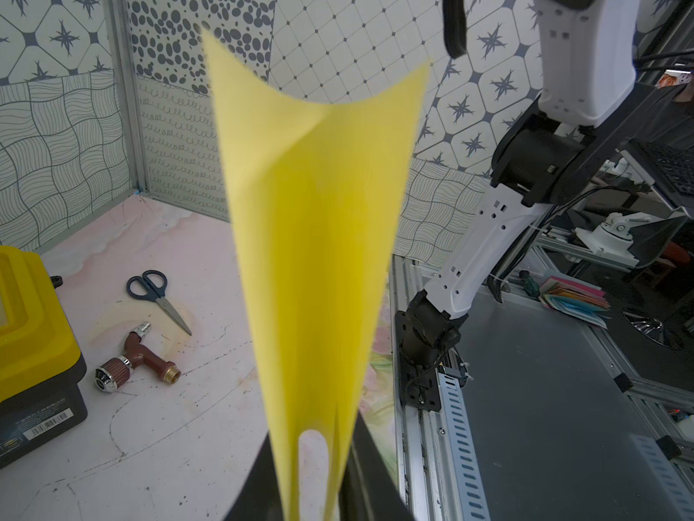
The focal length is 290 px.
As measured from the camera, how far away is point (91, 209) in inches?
25.30

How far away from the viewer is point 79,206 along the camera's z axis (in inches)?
23.82

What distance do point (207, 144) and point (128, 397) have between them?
570mm

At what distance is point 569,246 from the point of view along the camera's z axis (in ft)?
3.947

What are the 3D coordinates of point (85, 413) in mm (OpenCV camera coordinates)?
(-337, 184, 345)

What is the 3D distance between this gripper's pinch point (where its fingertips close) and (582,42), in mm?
328

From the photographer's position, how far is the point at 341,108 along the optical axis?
2.57 inches

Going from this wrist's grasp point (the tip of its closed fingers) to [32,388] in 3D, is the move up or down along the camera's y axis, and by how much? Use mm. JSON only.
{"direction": "down", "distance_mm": 69}

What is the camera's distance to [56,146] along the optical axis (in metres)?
0.518

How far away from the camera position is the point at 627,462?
56.8 centimetres

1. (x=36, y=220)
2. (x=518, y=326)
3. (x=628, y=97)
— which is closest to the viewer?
(x=628, y=97)

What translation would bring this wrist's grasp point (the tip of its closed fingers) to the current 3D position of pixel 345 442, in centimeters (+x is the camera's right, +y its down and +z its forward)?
(0.9, -0.9, -2.7)

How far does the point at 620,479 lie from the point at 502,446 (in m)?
0.200

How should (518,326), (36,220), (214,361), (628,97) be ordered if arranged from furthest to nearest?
(518,326) > (36,220) > (214,361) > (628,97)

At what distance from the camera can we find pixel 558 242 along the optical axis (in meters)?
1.195

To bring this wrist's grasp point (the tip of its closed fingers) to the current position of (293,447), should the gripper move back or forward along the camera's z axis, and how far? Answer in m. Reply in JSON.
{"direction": "back", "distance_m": 0.030}

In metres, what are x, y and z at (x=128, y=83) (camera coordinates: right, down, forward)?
(-0.524, -0.396, 0.637)

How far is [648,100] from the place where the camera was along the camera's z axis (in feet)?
0.994

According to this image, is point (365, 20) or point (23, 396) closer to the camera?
point (23, 396)

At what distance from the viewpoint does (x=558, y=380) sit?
2.201 ft

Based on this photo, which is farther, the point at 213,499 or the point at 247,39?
the point at 247,39

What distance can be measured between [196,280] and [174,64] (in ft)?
1.537

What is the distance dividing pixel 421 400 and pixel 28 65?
2.821 ft

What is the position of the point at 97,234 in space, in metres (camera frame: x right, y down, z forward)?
(-0.548, -0.054, 0.585)

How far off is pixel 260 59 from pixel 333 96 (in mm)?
172

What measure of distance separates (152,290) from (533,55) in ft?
2.718

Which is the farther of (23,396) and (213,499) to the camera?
(213,499)
